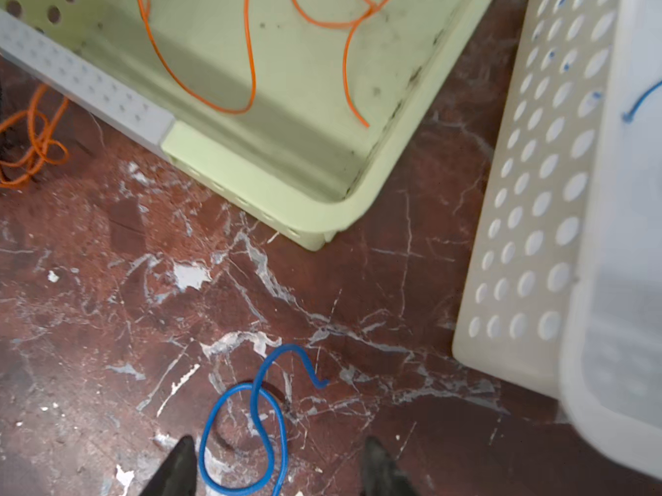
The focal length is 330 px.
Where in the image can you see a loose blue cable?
(249,440)

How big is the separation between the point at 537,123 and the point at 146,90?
202 millimetres

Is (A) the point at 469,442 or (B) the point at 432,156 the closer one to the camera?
(A) the point at 469,442

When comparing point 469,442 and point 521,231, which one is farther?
point 469,442

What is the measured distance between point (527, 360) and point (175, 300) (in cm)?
15.5

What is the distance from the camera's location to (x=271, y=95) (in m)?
0.195

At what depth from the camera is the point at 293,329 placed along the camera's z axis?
0.567ft

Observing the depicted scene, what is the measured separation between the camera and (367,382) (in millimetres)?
172

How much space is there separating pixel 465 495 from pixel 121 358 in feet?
0.599

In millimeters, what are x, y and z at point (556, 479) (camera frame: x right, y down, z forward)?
(105, 104, 174)

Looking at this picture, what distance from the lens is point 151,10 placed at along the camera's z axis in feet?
0.649

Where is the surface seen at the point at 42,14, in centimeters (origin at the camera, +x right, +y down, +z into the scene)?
(-15.8, -12.1, 16.3)

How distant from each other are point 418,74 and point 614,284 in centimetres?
14.5

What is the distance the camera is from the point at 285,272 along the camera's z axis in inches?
7.02

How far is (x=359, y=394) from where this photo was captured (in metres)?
0.170

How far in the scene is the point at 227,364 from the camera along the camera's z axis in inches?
6.49

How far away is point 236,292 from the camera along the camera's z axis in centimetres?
17.3
